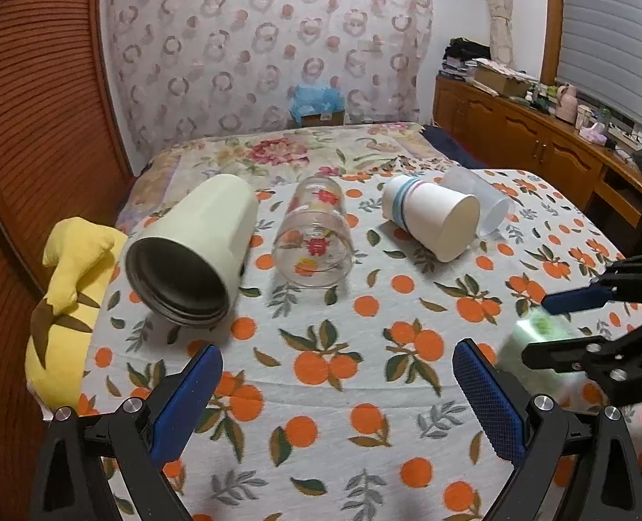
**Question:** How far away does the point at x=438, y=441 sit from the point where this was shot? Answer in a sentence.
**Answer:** Its depth is about 14.7 cm.

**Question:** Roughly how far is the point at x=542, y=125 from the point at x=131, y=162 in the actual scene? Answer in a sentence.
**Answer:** I get 277.5 cm.

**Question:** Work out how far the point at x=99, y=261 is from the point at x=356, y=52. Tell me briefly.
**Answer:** About 204.2 cm, straight-line.

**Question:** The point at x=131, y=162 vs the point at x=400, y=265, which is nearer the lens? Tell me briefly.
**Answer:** The point at x=400, y=265.

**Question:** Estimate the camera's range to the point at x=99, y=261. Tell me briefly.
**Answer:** About 42.9 cm from the camera.

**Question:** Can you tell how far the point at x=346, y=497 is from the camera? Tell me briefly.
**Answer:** Maybe 12.7 cm.

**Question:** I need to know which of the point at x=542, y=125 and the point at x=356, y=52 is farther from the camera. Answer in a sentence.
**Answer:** The point at x=356, y=52 is more distant.

